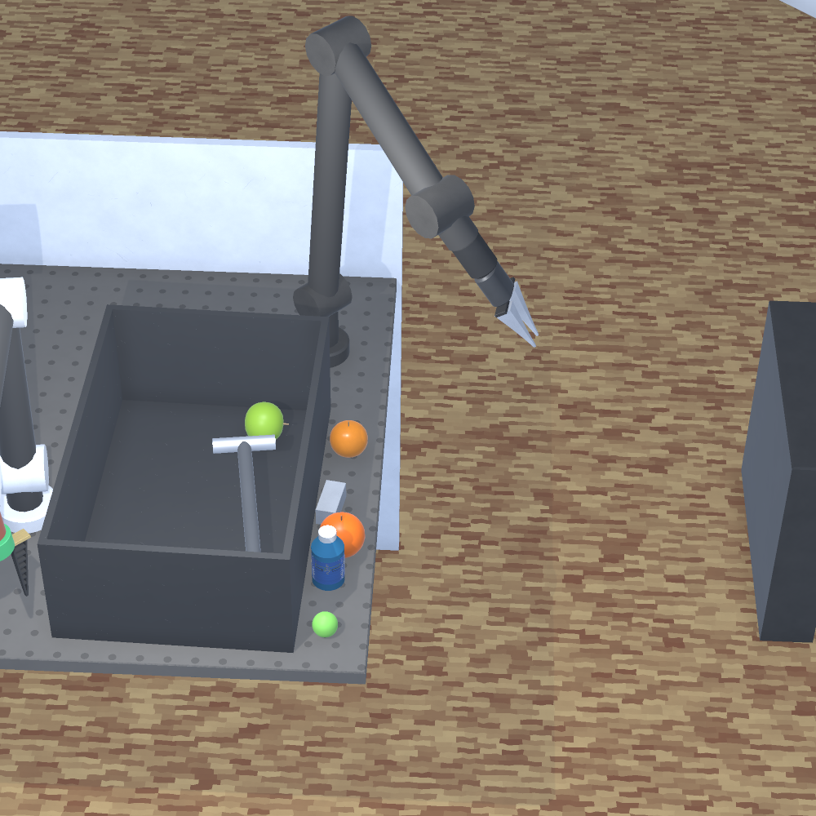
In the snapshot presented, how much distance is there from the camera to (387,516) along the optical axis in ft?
14.94

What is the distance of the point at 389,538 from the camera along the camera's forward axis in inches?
181.04

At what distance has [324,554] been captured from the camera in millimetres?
3417

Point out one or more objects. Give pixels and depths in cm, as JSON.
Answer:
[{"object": "bottle", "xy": [327, 560], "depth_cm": 342.0}, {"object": "block", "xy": [330, 500], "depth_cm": 358.1}]

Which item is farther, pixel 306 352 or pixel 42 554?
pixel 306 352

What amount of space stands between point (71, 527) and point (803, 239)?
8.874ft

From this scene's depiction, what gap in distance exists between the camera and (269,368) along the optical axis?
374.0 centimetres

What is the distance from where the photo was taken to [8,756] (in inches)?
164.62

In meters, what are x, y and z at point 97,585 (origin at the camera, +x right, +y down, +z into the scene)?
(-0.497, 0.284, 3.292)

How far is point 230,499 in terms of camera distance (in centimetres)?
362.6

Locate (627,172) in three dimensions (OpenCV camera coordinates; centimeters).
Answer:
(60.9, -65.4, 571.6)

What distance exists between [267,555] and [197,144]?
3.335 feet

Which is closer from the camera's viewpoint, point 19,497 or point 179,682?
point 19,497

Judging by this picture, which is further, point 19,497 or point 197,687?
point 197,687

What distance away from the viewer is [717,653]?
4407mm

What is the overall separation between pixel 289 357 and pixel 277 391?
0.09m

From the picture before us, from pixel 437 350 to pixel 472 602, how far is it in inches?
33.63

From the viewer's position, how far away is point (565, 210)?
558.3cm
